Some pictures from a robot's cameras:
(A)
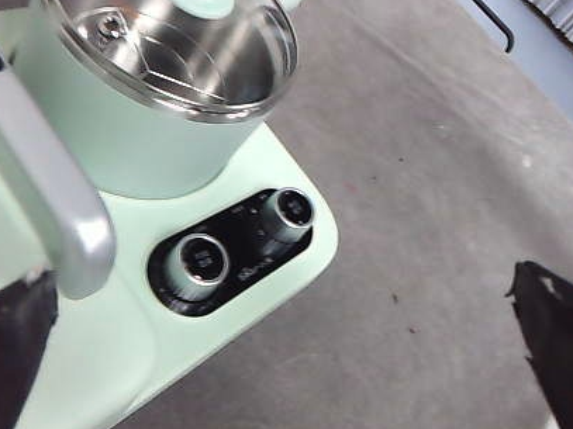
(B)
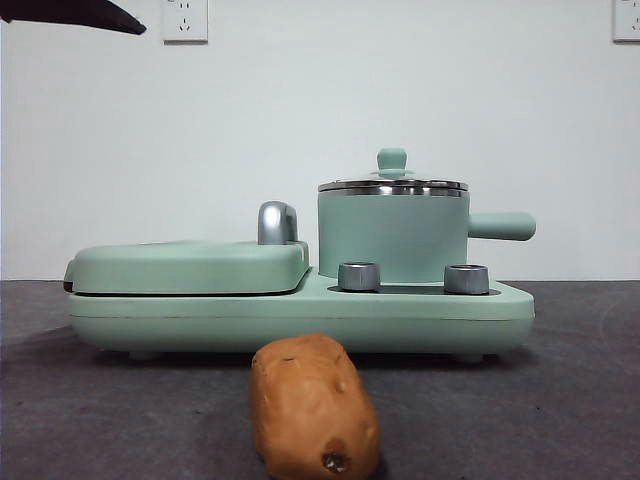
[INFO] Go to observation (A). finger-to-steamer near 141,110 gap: 21.9 cm.
